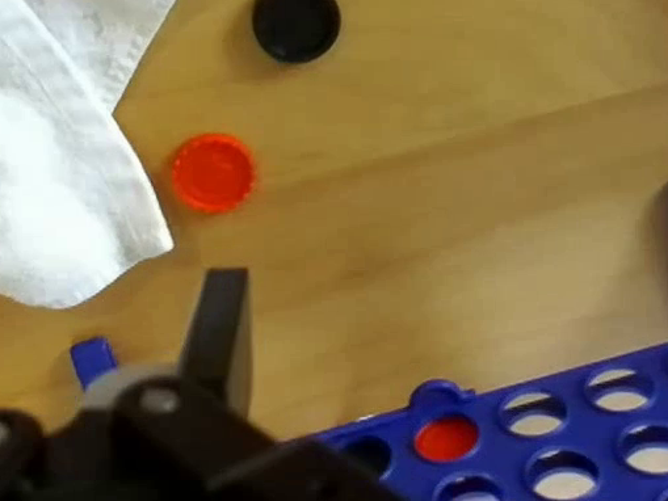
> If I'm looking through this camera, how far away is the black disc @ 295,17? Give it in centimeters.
33.7 cm
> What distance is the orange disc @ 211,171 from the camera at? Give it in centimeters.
36.7 cm
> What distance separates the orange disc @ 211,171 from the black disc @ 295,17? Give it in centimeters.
6.9 cm
